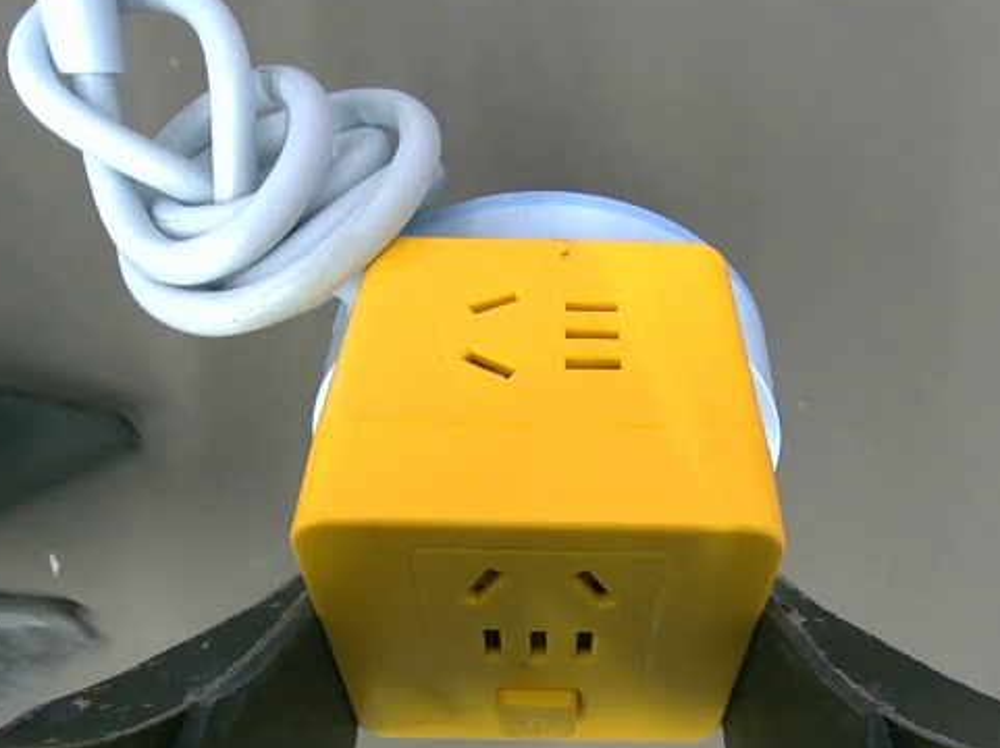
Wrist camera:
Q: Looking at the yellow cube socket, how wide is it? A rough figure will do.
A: 2 inches
